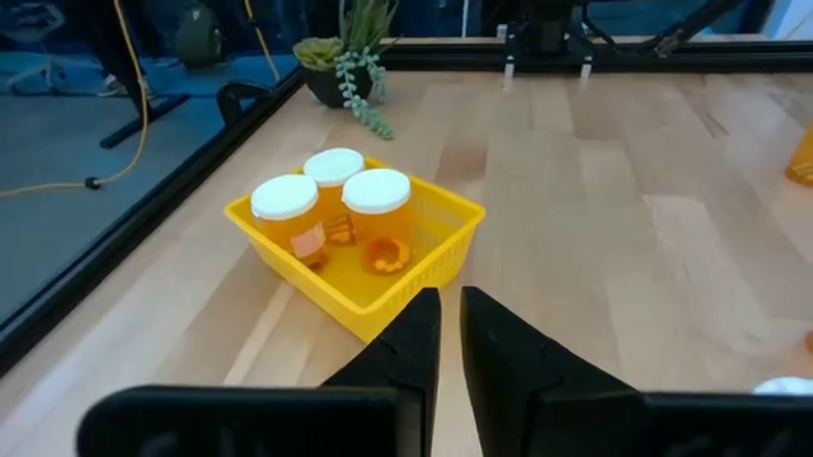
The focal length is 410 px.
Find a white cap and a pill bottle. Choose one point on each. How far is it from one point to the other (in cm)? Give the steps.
White cap: pixel (376, 192), depth: about 27.4 cm
Pill bottle: pixel (286, 196), depth: about 27.8 cm
Offset in the image plane: about 6.1 cm
Depth offset = 27.8 - 27.4 = 0.4 cm
Distance = sqrt(offset in the image plane^2 + depth offset^2) = sqrt(6.1^2 + 0.4^2) = 6.1 cm
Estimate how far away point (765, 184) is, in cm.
36.6
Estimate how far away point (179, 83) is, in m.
3.055
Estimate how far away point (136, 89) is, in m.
2.386
